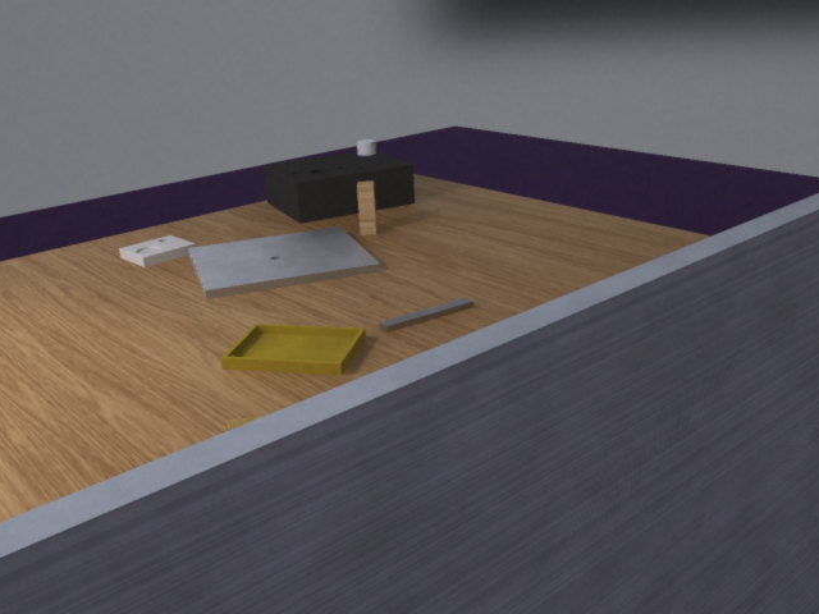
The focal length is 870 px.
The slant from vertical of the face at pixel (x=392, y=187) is 0 degrees.
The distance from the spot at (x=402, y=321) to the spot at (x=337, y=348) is 7.8 cm.
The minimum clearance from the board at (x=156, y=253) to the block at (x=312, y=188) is 16.6 cm.
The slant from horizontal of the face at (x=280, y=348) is 0 degrees.
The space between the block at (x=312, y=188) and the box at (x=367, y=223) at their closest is 8.7 cm.
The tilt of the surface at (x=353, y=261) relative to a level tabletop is 2 degrees.
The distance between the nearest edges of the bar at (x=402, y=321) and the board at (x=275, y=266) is 14.7 cm.
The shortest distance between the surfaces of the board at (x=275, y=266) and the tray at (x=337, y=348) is 12.3 cm.
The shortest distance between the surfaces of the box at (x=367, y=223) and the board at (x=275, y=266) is 2.1 cm.
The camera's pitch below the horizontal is 21 degrees.
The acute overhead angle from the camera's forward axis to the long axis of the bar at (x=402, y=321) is 58 degrees.
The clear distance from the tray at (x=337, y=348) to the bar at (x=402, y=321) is 2.4 cm.
